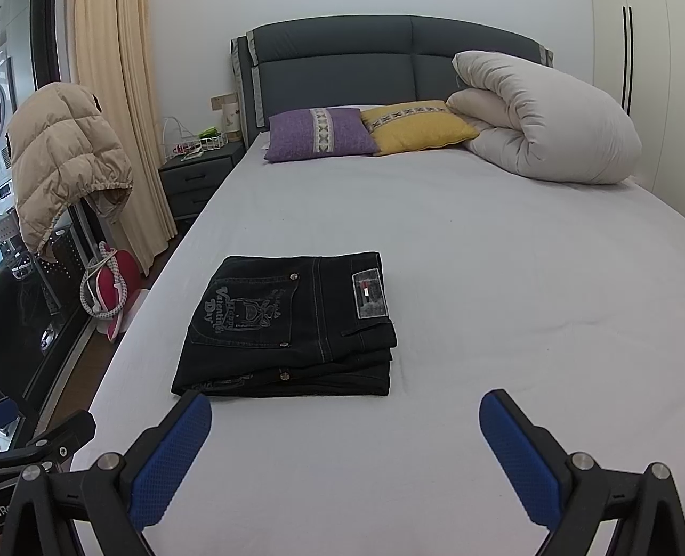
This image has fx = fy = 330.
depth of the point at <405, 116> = 1442 mm
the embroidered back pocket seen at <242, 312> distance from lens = 506 mm
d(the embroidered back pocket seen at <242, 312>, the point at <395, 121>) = 1291 mm
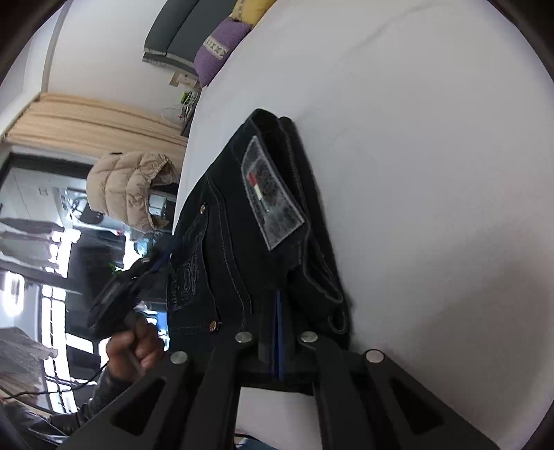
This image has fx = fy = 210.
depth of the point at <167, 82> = 1636 mm
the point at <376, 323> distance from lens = 101 mm
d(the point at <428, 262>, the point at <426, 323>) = 30 mm
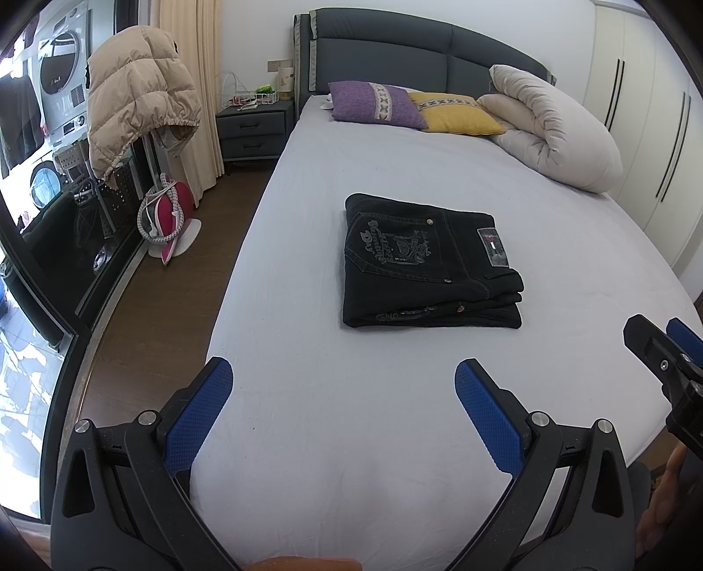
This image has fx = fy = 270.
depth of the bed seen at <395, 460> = 252 mm
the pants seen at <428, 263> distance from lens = 435 mm
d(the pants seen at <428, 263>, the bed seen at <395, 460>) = 304 mm
